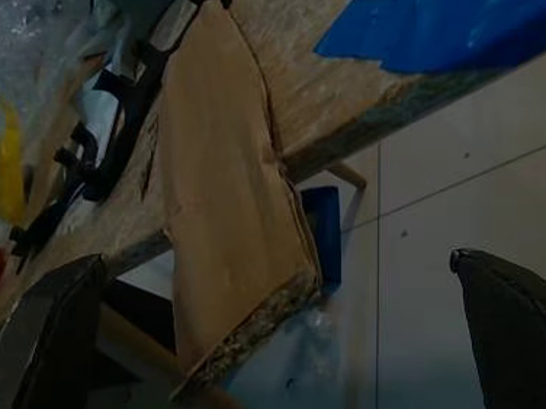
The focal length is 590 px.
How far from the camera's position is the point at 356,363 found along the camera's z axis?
3.432 ft

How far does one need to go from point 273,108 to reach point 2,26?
0.291 m

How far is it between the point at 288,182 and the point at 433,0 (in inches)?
2.07

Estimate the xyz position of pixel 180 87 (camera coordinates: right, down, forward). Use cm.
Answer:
(-3.4, -4.4, 21.6)

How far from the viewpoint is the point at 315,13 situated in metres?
0.176

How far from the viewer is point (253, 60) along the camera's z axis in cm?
18.0

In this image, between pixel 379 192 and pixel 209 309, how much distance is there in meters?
1.096

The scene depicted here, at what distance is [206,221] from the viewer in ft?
0.495

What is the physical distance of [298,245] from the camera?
0.115 m

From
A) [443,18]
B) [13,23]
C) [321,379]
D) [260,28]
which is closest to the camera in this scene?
[443,18]

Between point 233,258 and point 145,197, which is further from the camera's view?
point 145,197

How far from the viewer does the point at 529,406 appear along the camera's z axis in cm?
8.6

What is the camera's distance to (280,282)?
11.2 cm

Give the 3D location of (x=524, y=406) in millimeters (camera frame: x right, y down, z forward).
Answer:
(36, 29, 87)

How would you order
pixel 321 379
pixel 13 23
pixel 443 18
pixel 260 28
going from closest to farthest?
1. pixel 443 18
2. pixel 260 28
3. pixel 13 23
4. pixel 321 379

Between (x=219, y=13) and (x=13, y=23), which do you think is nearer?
(x=219, y=13)

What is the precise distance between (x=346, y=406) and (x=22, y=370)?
1.016m

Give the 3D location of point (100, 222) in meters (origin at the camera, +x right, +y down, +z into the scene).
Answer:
(-0.078, 0.008, 0.263)

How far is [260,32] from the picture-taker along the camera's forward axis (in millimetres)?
205

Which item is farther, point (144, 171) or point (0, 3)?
point (0, 3)

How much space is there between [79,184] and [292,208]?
7.86 inches

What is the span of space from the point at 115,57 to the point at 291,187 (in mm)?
204

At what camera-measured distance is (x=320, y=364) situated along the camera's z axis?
1.115 metres
